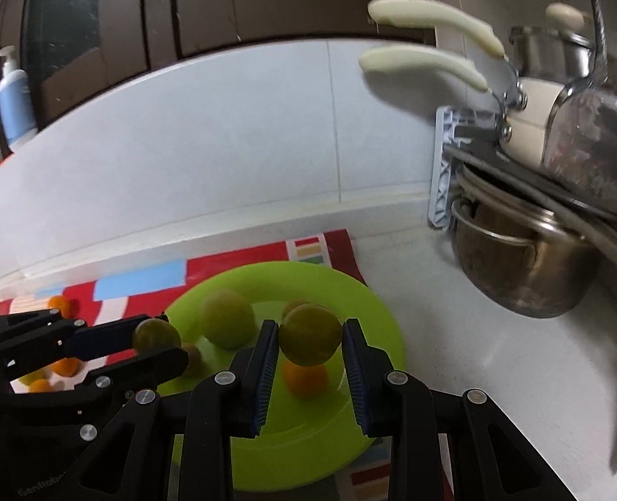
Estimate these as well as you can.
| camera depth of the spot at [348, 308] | 0.231 m. |
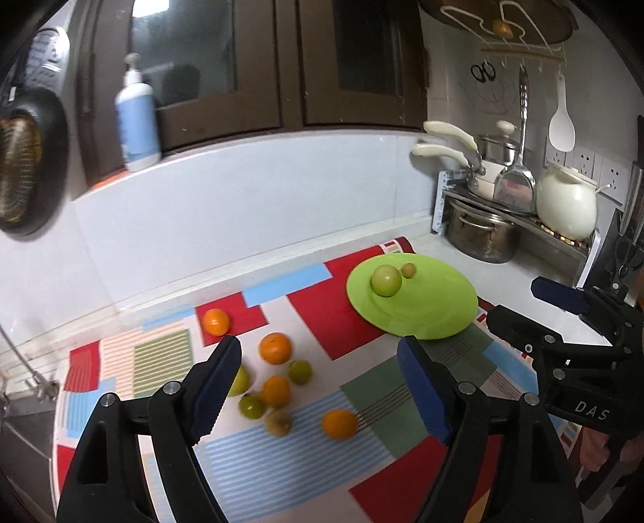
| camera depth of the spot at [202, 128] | 0.322 m. |
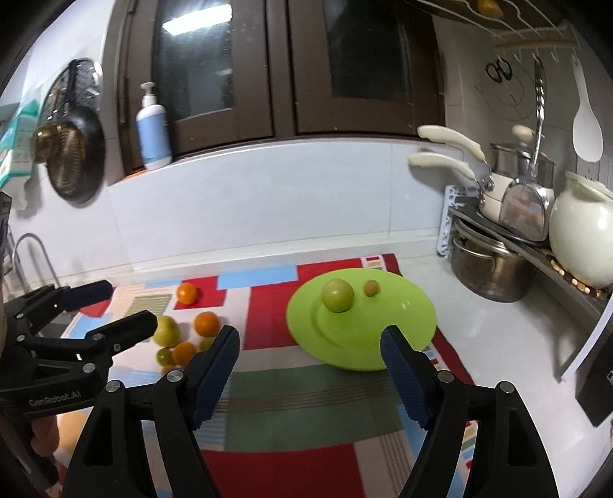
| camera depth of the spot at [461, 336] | 0.286 m. |
